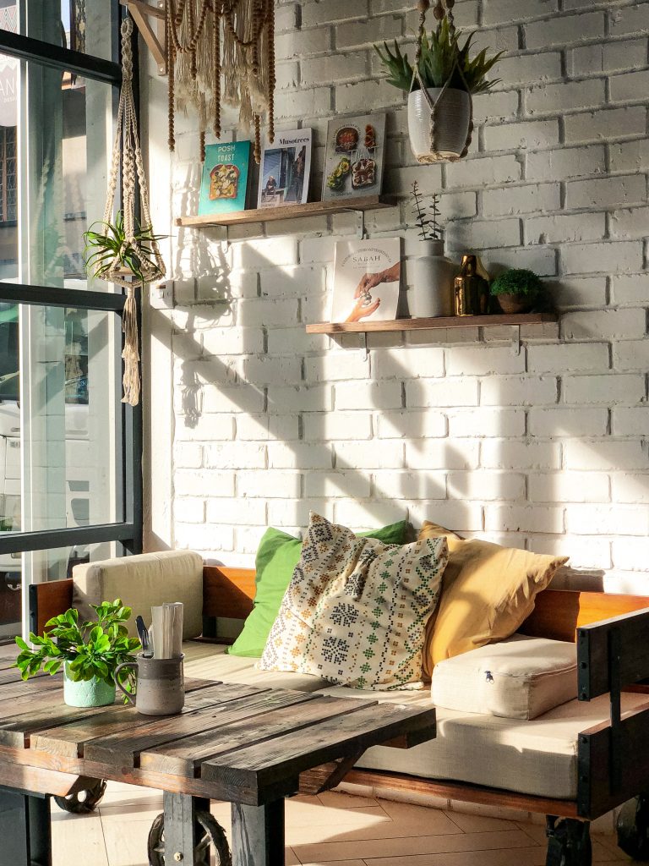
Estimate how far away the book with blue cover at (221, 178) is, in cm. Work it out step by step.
Endpoints: (227, 142), (221, 214)
Real span ≈ 26.7 cm
Apparent span = √((227 − 221)² + (214 − 142)²) = 72 px
Focal length ≈ 1110 px
Depth = focal length × real span / apparent span = 1110 × 26.7 / 72 = 411.6 cm
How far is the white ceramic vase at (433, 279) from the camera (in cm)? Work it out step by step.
Endpoints: (429, 239), (429, 318)
Real span ≈ 25.8 cm
Apparent span = 318 − 239 = 79 px
Depth = focal length × real span / apparent span = 1110 × 25.8 / 79 = 362.5 cm
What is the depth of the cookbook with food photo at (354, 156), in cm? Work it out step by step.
Endpoints: (356, 115), (351, 198)
Real span ≈ 28.8 cm
Apparent span = √((356 − 351)² + (198 − 115)²) = 83 px
Depth = focal length × real span / apparent span = 1110 × 28.8 / 83 = 385.2 cm
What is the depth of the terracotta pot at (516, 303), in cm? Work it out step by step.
Endpoints: (497, 302), (532, 302)
Real span ≈ 10.8 cm
Apparent span = 532 − 497 = 35 px
Depth = focal length × real span / apparent span = 1110 × 10.8 / 35 = 342.5 cm
